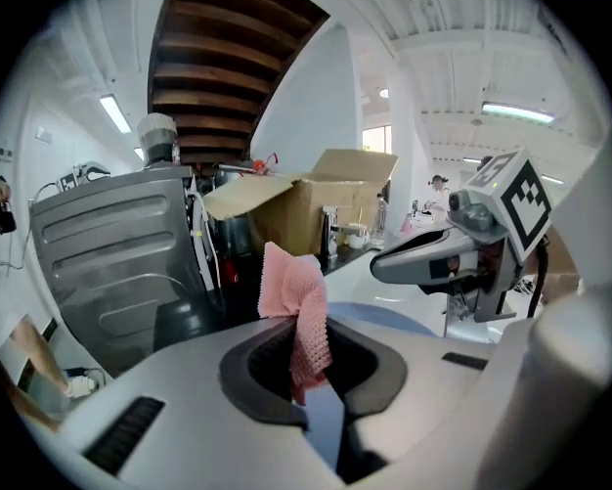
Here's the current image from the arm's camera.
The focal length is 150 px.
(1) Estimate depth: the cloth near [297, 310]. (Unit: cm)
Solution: 10.7
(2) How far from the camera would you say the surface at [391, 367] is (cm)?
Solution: 4.4
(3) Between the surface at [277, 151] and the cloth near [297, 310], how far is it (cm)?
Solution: 179.5
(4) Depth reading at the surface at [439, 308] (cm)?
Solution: 25.4
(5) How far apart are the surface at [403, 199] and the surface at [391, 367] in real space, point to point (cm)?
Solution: 183.9
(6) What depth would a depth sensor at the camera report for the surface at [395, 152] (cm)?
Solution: 134.5
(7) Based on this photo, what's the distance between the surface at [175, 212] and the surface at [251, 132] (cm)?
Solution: 187.1
